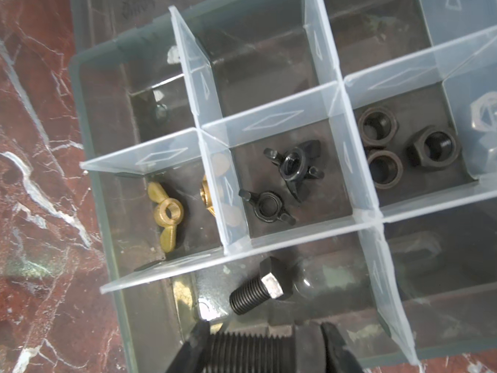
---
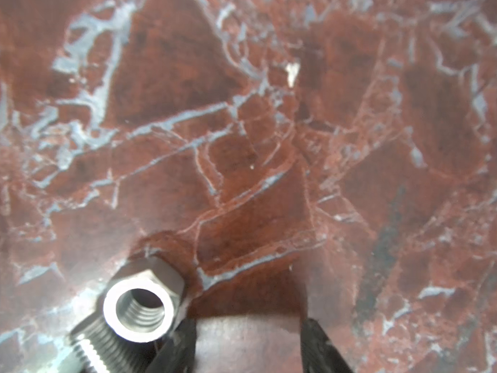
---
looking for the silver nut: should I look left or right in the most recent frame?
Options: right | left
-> left
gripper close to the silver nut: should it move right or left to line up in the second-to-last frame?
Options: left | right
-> right
